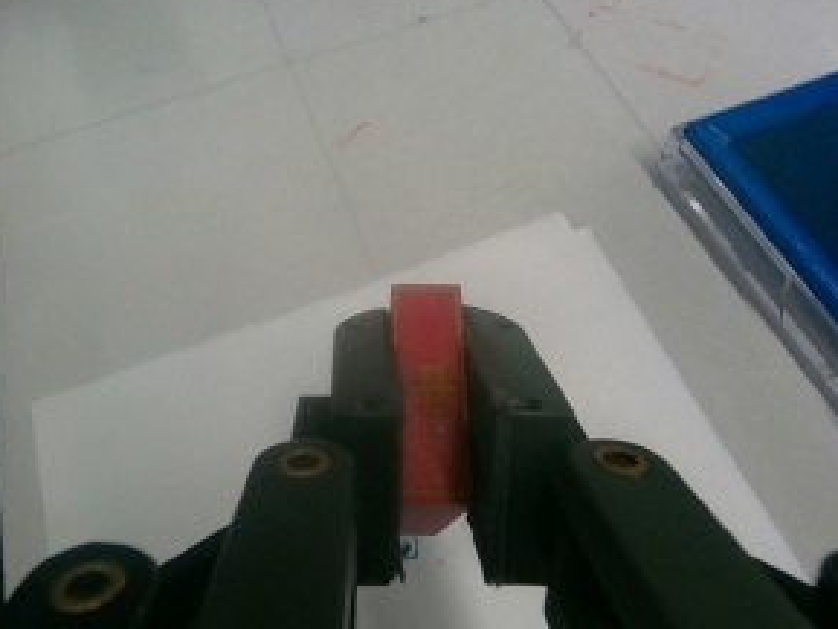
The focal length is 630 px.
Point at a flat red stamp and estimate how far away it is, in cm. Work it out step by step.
Location: (427, 401)
Edge pixels: (426, 286), (438, 530)
Apparent size = √((438 − 426)² + (530 − 286)²) = 244 px
Physical size ≈ 3.9 cm
Depth = focal length × physical size / apparent size = 630 × 3.9 / 244 = 10.1 cm
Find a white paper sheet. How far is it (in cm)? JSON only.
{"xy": [189, 444], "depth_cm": 15.5}
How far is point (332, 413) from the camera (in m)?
0.078
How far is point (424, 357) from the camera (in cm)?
9.7
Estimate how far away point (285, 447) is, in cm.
7.4
